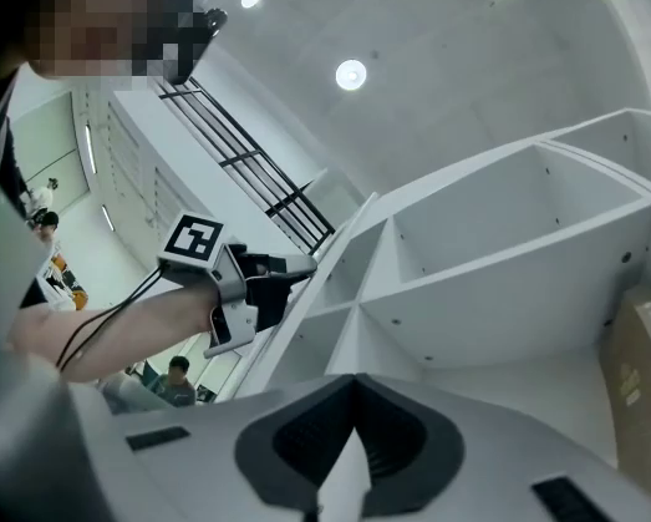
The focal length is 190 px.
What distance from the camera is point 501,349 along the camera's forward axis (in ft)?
0.640

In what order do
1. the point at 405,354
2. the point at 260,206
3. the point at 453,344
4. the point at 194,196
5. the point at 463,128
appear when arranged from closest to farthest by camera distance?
the point at 453,344 < the point at 405,354 < the point at 194,196 < the point at 260,206 < the point at 463,128

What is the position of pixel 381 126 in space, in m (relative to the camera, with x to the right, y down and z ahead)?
(1.184, -3.138, 3.777)

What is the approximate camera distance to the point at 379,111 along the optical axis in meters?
3.581

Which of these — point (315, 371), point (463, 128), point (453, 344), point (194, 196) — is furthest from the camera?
point (463, 128)

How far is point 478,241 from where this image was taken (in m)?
0.403

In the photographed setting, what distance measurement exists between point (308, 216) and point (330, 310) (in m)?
2.520

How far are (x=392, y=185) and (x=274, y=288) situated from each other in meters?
5.103

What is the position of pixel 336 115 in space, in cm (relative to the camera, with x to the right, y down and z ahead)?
(16.8, -350.9, 399.0)

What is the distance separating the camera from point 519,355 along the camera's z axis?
0.181m

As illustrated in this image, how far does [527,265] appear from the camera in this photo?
124mm

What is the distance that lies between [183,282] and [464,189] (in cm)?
55.3

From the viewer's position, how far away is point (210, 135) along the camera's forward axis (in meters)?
2.122

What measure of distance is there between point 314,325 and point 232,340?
22.4cm

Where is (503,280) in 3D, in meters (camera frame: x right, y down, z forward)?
(0.188, 0.017, 0.147)

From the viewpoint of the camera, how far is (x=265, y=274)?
0.752 ft

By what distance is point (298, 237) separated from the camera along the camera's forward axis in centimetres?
245.4

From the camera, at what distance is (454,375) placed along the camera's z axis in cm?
26.6

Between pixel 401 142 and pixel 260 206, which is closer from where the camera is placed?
pixel 260 206

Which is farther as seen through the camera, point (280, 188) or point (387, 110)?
point (387, 110)

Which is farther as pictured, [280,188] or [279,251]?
[280,188]

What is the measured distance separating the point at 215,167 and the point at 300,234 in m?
1.256

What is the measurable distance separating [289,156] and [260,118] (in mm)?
945
